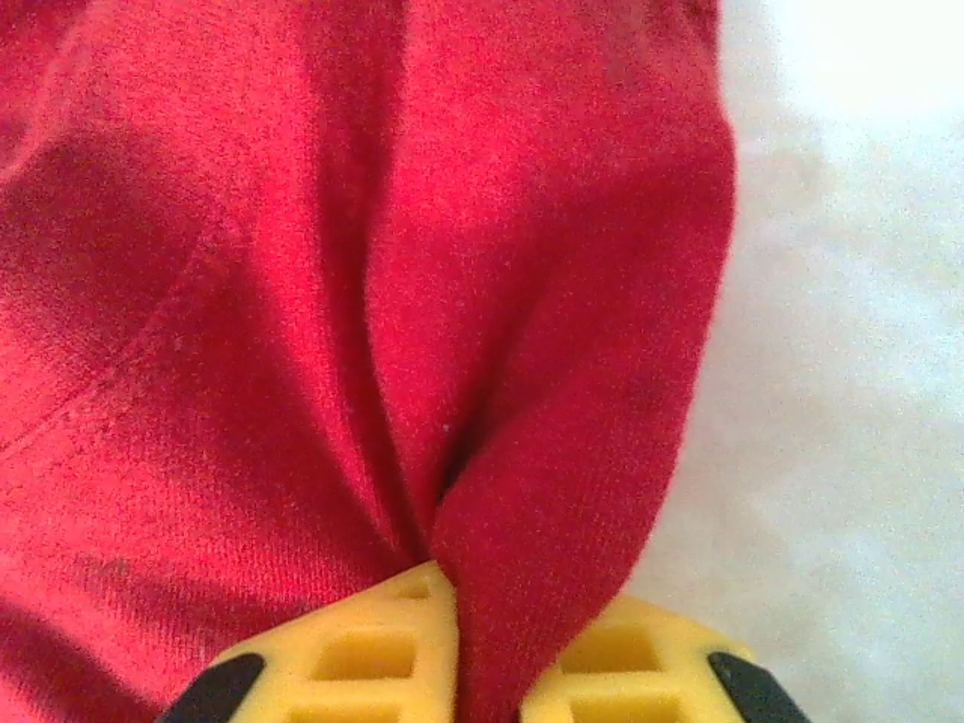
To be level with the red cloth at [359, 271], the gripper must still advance 1.9 cm.
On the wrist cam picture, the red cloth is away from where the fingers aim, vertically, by 4.6 cm up.
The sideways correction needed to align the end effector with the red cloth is 1.9 cm to the left.
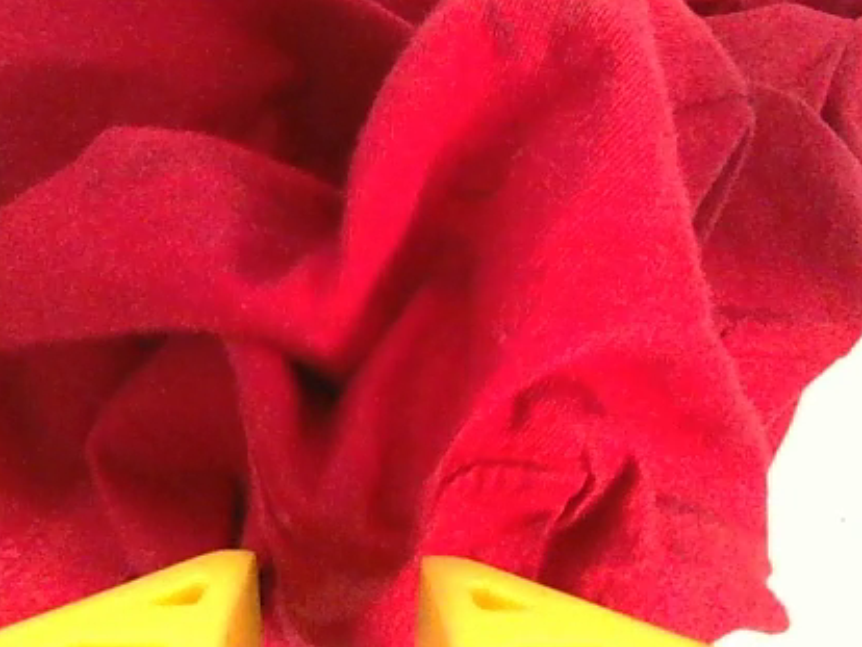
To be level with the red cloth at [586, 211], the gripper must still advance 1.3 cm.
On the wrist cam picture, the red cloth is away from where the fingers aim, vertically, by 4.2 cm up.
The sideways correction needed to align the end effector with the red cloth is 2.6 cm to the right.
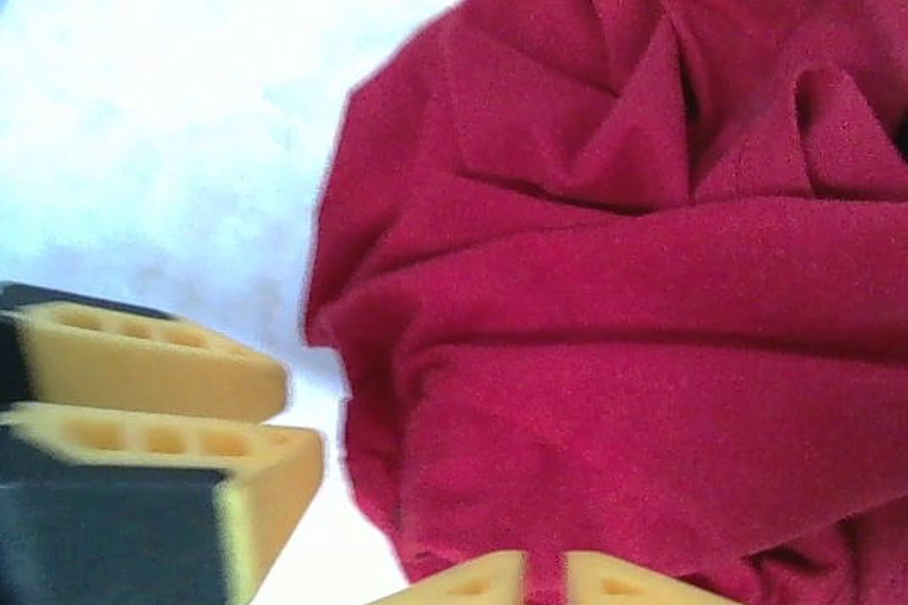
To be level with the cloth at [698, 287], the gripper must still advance 10.2 cm.
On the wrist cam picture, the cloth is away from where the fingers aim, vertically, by 0.4 cm up.
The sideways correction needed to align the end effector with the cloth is 4.3 cm to the right.
